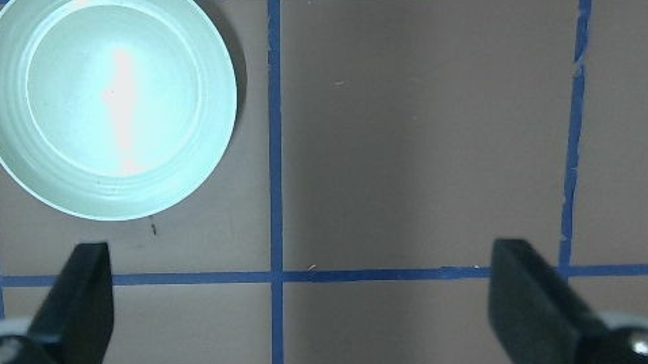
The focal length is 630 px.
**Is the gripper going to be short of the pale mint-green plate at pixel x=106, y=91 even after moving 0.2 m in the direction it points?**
Yep.

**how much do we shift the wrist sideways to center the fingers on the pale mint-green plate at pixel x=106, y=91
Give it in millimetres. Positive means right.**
-135

